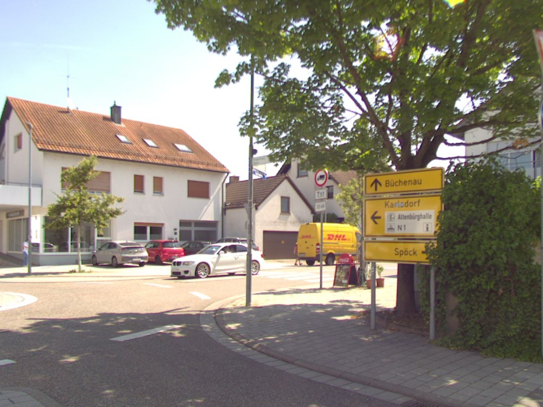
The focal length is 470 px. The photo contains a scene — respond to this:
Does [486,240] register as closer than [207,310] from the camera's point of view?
Yes

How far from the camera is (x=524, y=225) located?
6.39m

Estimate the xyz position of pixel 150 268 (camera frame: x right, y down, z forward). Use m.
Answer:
(-7.21, 3.81, 27.85)

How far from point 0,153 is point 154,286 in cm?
2587

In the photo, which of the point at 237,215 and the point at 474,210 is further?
the point at 237,215

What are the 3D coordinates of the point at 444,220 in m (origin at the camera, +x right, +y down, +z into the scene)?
(2.54, 0.25, 6.88)

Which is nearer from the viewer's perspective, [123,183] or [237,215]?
[123,183]

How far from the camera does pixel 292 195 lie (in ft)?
118

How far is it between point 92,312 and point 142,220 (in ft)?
72.6

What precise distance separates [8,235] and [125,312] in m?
28.1

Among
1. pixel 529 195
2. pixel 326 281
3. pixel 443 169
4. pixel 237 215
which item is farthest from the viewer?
pixel 237 215

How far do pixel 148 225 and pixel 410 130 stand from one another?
24374mm

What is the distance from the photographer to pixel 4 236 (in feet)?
111

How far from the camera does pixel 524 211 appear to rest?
6.14m

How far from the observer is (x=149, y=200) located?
32064mm

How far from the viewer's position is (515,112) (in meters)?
7.04

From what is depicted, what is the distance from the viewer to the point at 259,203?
3368 cm

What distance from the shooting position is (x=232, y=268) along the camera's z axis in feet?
64.5

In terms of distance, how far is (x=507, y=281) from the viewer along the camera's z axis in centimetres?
659

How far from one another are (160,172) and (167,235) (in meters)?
4.31

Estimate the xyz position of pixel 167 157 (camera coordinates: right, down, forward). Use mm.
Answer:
(-7488, -3174, 34173)

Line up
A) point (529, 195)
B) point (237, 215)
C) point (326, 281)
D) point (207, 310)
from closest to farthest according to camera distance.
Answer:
point (529, 195)
point (207, 310)
point (326, 281)
point (237, 215)

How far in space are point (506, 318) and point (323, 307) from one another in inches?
195
